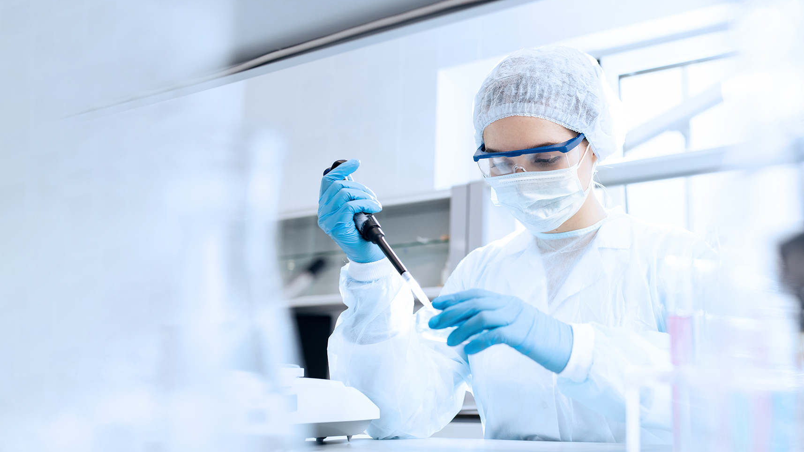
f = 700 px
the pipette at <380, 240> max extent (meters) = 0.26
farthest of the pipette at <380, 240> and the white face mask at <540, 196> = white face mask
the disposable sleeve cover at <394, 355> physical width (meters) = 0.18
